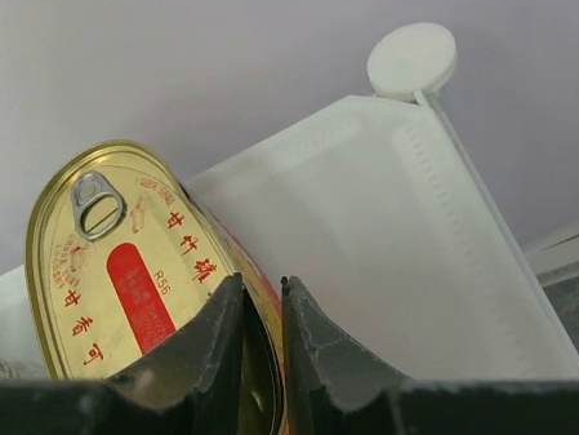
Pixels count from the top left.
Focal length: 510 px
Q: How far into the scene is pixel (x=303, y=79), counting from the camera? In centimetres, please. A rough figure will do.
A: approx. 24 cm
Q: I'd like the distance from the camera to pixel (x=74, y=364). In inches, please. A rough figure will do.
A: approx. 6 in
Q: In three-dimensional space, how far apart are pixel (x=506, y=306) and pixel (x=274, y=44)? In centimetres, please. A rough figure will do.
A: approx. 15 cm
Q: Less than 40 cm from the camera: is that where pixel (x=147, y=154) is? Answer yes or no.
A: yes
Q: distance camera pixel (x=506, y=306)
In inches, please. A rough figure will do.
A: approx. 6 in
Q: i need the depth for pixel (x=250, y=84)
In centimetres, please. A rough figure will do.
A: approx. 24 cm
